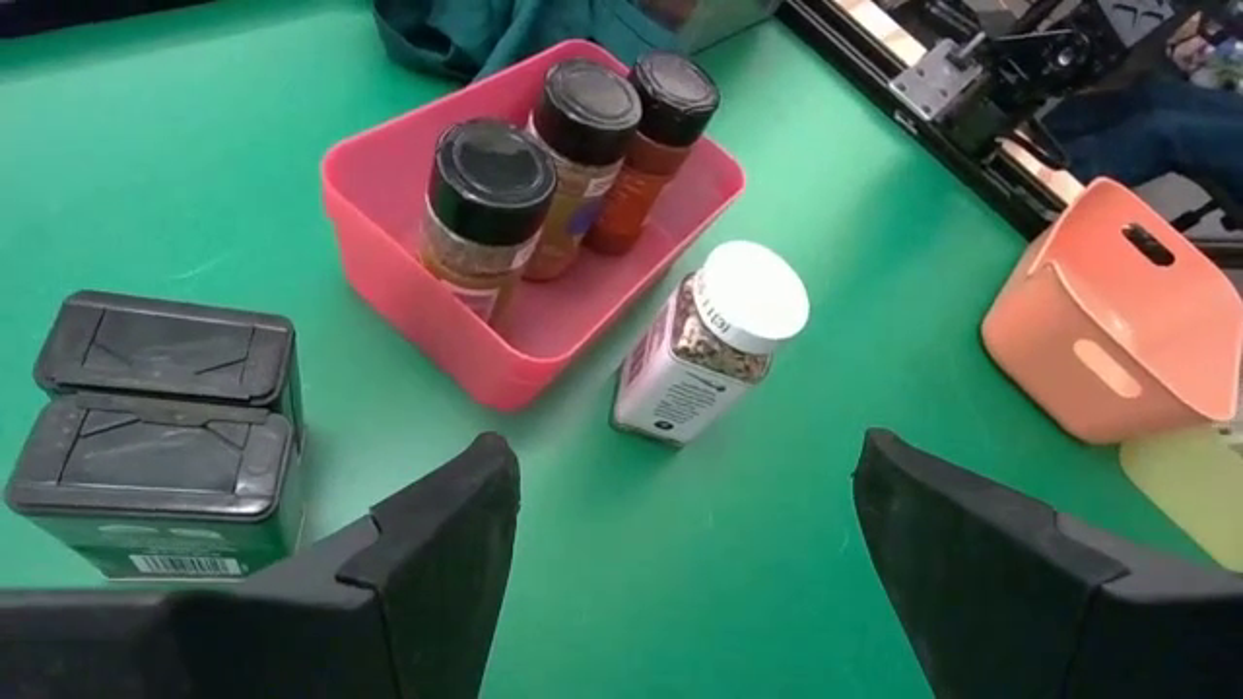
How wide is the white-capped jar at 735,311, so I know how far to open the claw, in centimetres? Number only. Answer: 4.9
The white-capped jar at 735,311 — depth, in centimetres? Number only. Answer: 23.0
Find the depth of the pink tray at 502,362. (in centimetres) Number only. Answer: 24.6
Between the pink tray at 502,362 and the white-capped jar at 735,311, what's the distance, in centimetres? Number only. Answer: 9.1
